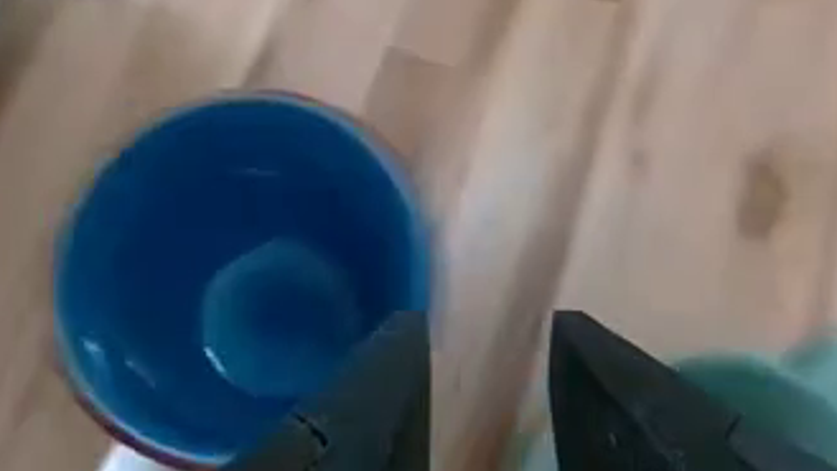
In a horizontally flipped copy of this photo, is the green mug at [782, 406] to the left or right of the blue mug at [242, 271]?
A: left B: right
A
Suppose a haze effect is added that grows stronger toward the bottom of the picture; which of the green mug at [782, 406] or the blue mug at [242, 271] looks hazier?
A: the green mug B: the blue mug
A
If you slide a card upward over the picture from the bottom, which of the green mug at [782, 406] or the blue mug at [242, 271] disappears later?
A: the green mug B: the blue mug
B
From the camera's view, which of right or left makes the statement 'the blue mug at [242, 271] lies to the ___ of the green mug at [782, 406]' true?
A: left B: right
A
